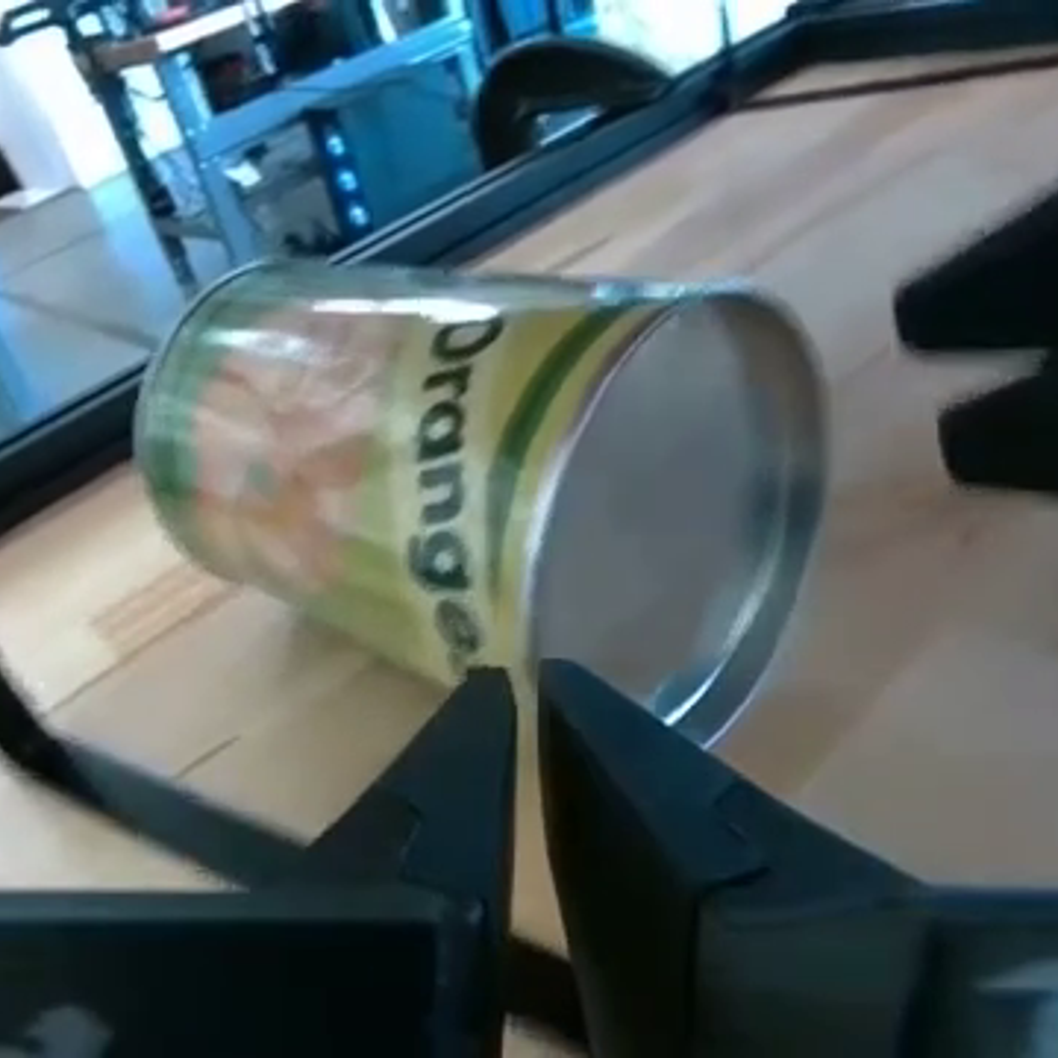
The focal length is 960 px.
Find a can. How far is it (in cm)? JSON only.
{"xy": [495, 459], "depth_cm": 11.2}
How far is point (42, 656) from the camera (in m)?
0.217
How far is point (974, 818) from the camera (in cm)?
12.1
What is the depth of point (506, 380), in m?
0.115
